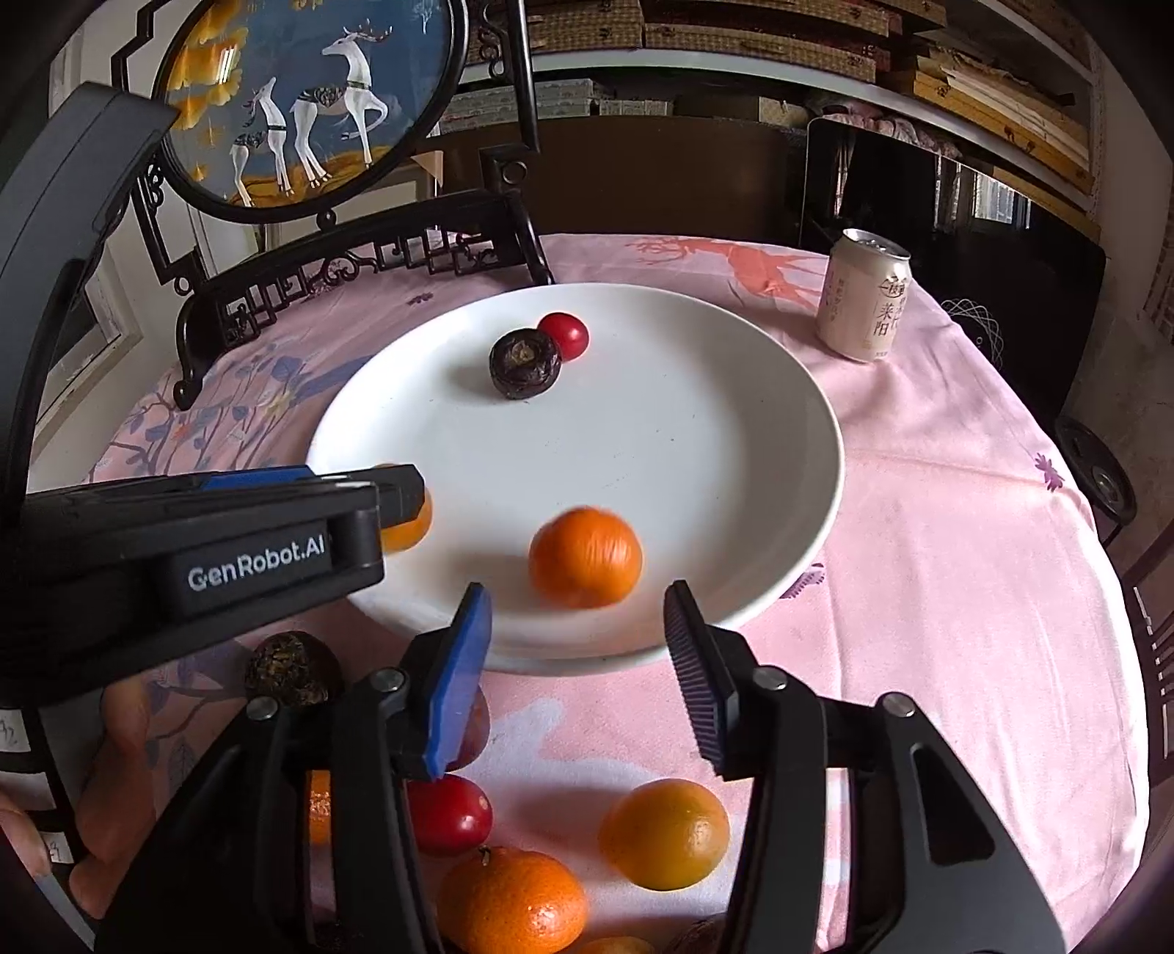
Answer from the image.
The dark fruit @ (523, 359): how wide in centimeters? 4.0
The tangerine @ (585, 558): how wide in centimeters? 3.7
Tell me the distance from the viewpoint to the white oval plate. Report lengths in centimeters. 23.1
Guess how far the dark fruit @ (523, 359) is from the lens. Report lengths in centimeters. 24.0
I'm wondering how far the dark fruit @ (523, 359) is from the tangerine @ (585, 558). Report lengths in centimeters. 14.0
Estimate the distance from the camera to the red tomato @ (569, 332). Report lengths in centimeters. 25.4
